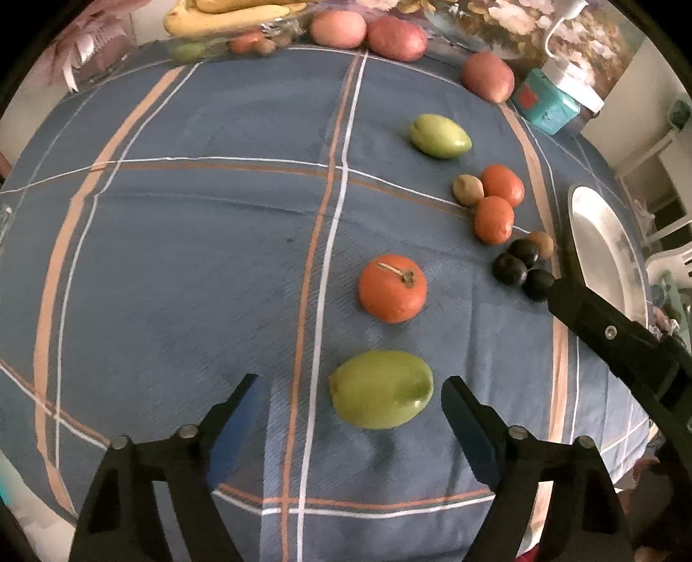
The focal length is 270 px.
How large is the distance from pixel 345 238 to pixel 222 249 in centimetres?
7.6

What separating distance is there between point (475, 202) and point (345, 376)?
0.521ft

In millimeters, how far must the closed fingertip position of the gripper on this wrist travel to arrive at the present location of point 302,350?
29

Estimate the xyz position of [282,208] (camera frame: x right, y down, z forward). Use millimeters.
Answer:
(-43, -60, 156)

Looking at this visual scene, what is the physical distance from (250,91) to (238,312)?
212mm

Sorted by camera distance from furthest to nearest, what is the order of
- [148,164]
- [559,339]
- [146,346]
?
[559,339] > [148,164] > [146,346]

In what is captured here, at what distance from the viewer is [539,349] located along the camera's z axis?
0.171m

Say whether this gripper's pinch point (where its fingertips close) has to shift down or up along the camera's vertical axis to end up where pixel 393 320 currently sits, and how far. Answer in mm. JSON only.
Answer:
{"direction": "up", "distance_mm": 25}

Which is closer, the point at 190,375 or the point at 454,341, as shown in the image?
the point at 190,375

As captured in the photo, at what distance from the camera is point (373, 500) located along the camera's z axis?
0.125 metres

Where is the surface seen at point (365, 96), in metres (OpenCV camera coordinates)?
(0.014, -0.198, 0.197)

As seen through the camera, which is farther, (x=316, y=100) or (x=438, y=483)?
(x=316, y=100)

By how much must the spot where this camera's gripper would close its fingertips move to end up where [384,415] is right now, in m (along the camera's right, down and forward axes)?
(0.016, 0.017, -0.016)

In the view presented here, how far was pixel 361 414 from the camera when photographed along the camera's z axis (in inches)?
4.53

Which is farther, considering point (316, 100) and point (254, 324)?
point (316, 100)

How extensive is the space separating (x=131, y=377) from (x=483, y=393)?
0.741ft

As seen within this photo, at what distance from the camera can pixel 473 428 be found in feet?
0.252

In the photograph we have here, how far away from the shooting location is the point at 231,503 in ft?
0.362

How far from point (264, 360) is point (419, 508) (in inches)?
5.30

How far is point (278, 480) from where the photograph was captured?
12.0 centimetres

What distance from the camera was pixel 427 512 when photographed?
0.420 ft

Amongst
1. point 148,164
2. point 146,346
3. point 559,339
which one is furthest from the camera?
point 559,339

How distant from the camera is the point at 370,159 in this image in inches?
7.02

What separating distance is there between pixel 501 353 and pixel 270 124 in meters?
0.248

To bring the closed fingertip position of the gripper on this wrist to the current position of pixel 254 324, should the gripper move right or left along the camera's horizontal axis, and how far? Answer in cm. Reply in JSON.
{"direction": "left", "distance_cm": 5.2}

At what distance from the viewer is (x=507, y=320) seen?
0.170 meters

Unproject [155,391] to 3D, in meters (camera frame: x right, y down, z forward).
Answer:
(-0.114, 0.052, 0.118)
